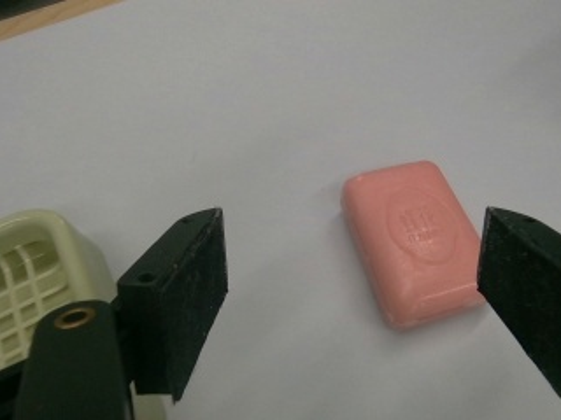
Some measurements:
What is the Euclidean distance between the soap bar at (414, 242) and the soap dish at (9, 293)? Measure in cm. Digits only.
18.1
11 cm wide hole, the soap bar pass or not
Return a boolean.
True
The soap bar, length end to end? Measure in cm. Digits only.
7.6
